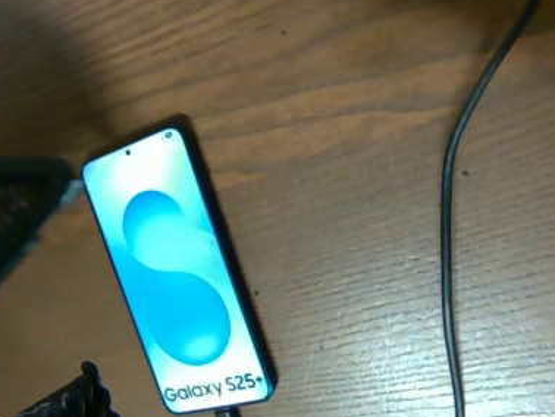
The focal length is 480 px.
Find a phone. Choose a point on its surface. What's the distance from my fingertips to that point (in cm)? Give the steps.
Where the fingertips would meet: at (332, 404), depth ≈ 9.5 cm
Phone: at (147, 179), depth ≈ 25.8 cm
Forward = object depth - fingertip depth = 25.8 - 9.5 = 16.3 cm
Right of the fingertips ≈ -10.0 cm
Down from the fingertips ≈ -6.2 cm
Distance = sqrt(forward^2 + right^2 + down^2) = sqrt(16.3^2 + (-10.0)^2 + (-6.2)^2) = 20.1 cm
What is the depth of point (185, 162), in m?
0.249
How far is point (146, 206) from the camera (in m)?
0.261
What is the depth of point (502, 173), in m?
0.218
